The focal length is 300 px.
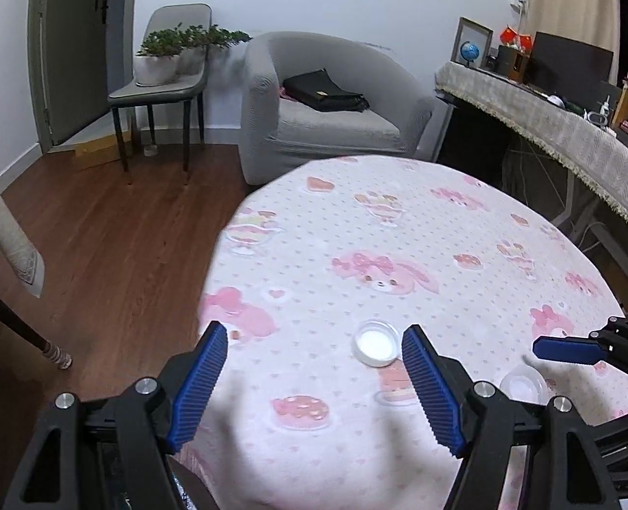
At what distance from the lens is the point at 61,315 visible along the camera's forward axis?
0.65m

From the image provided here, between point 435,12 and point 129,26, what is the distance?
64.58 inches

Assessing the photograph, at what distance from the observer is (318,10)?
1120mm

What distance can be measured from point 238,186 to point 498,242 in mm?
1132

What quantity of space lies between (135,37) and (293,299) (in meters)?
1.73

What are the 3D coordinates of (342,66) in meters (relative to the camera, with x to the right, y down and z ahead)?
(0.136, -0.901, 1.227)

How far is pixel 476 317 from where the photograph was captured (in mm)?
206

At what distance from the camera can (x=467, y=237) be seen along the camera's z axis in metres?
0.28

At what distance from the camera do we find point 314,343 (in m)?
0.17

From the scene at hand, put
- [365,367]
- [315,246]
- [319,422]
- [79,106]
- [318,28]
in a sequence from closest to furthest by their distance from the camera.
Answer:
1. [319,422]
2. [365,367]
3. [315,246]
4. [318,28]
5. [79,106]

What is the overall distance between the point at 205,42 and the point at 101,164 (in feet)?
2.82

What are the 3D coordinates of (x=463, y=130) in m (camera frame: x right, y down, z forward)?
(0.786, -0.648, 1.336)

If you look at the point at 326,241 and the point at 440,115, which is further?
the point at 440,115

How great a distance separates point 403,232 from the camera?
0.27m

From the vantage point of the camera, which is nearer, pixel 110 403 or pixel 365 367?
pixel 110 403

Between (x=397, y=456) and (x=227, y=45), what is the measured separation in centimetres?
148.7

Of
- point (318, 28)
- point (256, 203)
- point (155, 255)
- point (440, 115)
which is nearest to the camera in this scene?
point (256, 203)

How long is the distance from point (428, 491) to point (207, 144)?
5.665 feet

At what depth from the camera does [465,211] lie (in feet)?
1.07

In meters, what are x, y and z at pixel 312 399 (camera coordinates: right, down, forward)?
(-0.001, 0.077, 0.147)

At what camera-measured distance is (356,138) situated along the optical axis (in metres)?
1.01

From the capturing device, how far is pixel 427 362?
0.297ft
